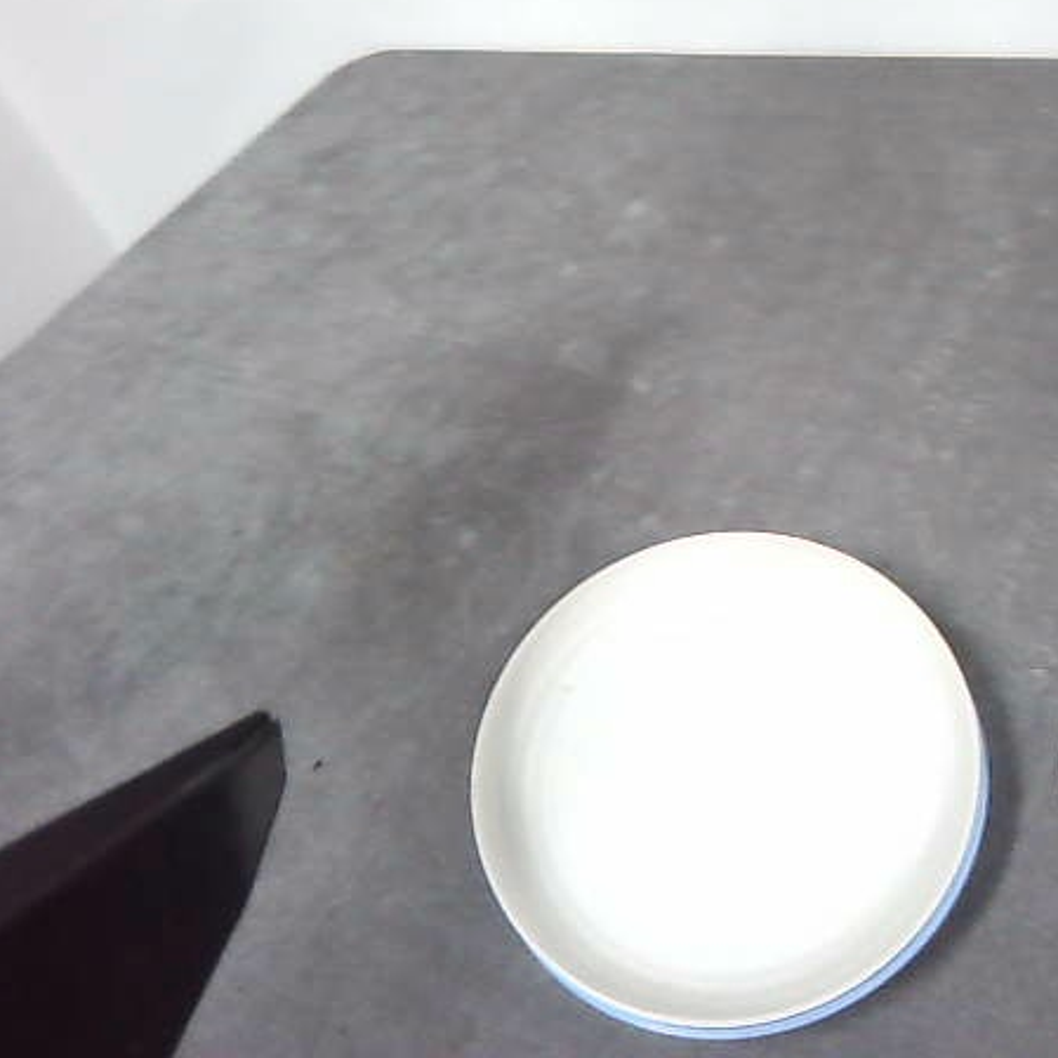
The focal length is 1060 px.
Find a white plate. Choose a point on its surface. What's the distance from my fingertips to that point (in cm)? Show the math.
Where the fingertips would meet: pixel (680, 744), depth ≈ 12.3 cm
White plate: pixel (729, 781), depth ≈ 43.7 cm
Ahead = object depth - fingertip depth = 43.7 - 12.3 = 31.4 cm
Right of the fingertips ≈ 2.3 cm
Down from the fingertips ≈ 9.1 cm
Total distance = √(ahead² + right² + down²) = √(31.4² + 2.3² + 9.1²) = 32.8 cm
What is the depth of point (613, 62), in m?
0.870
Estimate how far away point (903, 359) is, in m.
0.574
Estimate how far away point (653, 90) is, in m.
0.822
